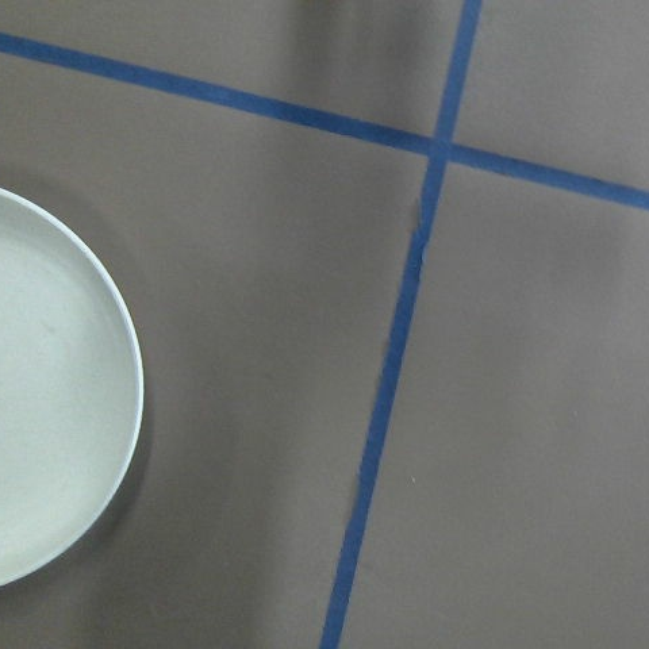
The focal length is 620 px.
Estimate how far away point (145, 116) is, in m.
0.328
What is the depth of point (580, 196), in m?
0.340
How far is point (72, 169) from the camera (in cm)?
32.6
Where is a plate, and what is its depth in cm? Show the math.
Pixel: (62, 368)
Edge pixels: (63, 225), (63, 550)
Apparent size = 550 - 225 = 325 px
Actual size ≈ 16.3 cm
Distance = focal length · actual size / apparent size = 620 · 16.3 / 325 = 31.1 cm
